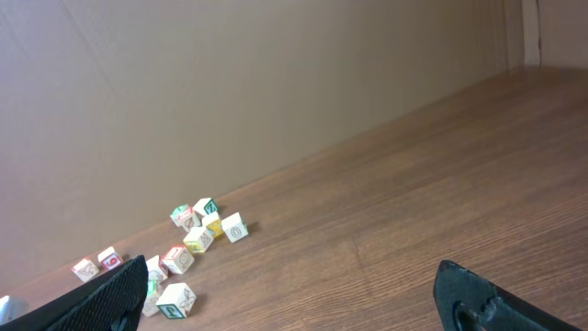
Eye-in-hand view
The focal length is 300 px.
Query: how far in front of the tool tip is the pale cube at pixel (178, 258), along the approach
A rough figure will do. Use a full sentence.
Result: Only counting the approach direction, the pale cube at pixel (178, 258) is forward of the fingertip plane by 28 centimeters.
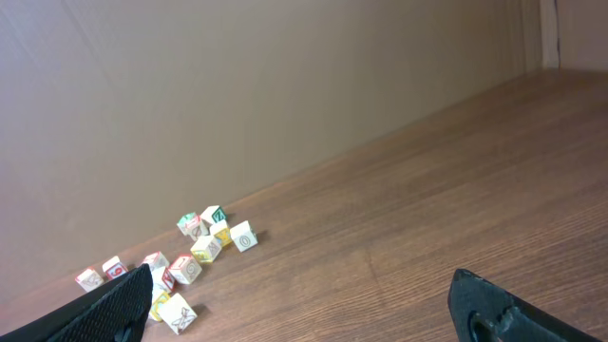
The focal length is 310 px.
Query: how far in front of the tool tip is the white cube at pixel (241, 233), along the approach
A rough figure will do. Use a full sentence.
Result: Only counting the approach direction, the white cube at pixel (241, 233) is forward of the fingertip plane by 31 centimeters.
